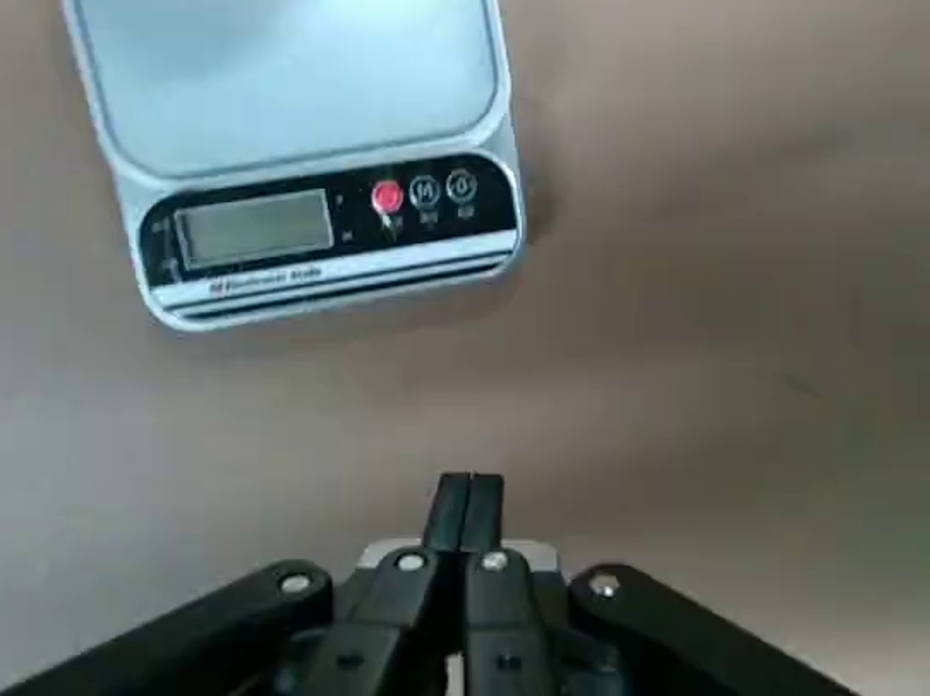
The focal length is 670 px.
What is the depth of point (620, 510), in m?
0.317
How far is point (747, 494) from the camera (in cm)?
32.9
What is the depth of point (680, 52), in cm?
29.7
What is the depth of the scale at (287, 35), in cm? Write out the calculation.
True size: about 14.3 cm
Edges: (90, 106), (501, 35)
Size in the image = sqrt((501 - 90)^2 + (106 - 35)^2) = 417 px
Depth = focal length * true size / size in the image = 670 * 14.3 / 417 = 23.0 cm
